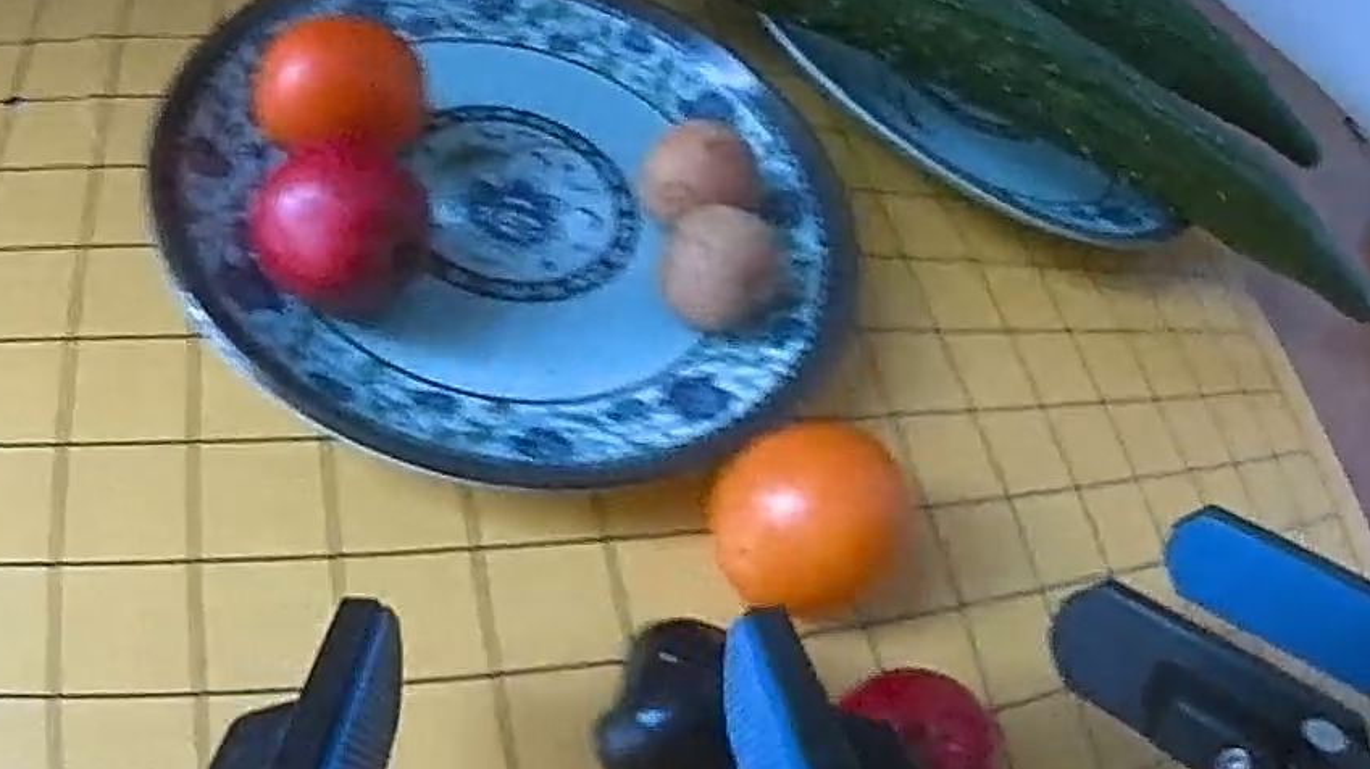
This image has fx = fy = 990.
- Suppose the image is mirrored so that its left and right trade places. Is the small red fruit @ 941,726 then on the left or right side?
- Left
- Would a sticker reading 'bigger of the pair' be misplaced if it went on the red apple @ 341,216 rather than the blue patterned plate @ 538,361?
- Yes
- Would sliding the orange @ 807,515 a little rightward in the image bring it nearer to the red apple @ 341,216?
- No
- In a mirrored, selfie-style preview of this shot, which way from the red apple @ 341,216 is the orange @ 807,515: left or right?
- Left
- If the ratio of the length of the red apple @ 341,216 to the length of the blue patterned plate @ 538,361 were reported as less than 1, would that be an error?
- No
